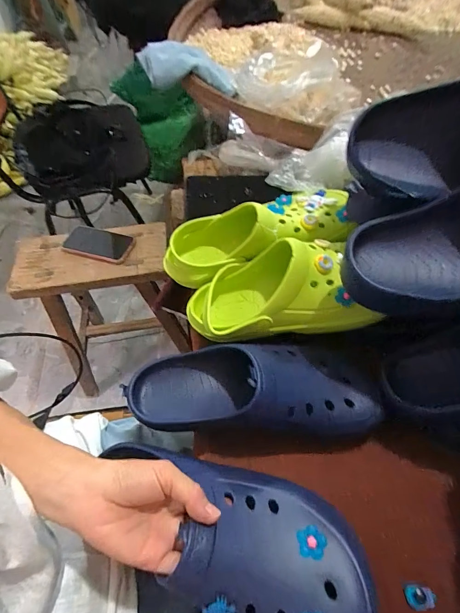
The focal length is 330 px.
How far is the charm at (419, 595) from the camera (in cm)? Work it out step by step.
Edge pixels: (404, 597), (436, 597)
Real size ≈ 3.0 cm
Apparent size = 436 − 404 = 32 px
Depth = focal length × real size / apparent size = 330 × 3.0 / 32 = 30.9 cm
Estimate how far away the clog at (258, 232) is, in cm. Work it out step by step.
Edge pixels: (163, 264), (347, 203)
Real size ≈ 27.7 cm
Apparent size = √((347 − 163)² + (264 − 203)²) = 194 px
Depth = focal length × real size / apparent size = 330 × 27.7 / 194 = 47.1 cm
